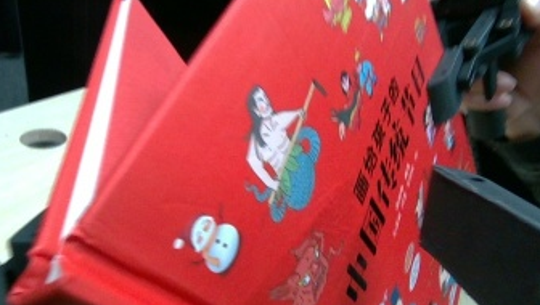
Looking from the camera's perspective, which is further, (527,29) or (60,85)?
(60,85)

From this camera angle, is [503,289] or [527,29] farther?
[527,29]

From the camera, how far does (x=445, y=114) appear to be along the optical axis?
177 millimetres

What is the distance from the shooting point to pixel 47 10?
130.4cm

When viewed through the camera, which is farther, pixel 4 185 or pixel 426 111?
pixel 4 185

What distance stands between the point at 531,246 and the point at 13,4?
2.754 meters

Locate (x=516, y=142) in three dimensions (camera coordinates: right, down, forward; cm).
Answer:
(18.9, -0.8, 27.9)

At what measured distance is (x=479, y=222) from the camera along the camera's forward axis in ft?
0.257

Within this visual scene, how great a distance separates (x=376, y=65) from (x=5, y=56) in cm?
273.1

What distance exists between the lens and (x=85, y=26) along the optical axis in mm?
1436

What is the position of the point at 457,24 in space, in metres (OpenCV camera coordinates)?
(0.119, -0.081, 0.230)

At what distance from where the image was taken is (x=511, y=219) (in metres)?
0.071

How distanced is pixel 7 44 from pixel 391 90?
2.699m

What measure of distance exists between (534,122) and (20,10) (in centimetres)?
153.8

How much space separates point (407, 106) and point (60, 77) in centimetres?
166.5

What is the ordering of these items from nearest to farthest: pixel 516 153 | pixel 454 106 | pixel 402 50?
pixel 402 50, pixel 454 106, pixel 516 153

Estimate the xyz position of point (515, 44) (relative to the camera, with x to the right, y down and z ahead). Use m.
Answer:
(0.131, -0.058, 0.195)

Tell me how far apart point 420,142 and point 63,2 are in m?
1.617

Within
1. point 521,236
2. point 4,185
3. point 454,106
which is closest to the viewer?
point 521,236

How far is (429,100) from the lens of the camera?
0.580 ft

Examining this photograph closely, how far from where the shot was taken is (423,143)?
171 millimetres

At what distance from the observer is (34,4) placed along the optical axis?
1.250 m

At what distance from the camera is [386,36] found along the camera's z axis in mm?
145
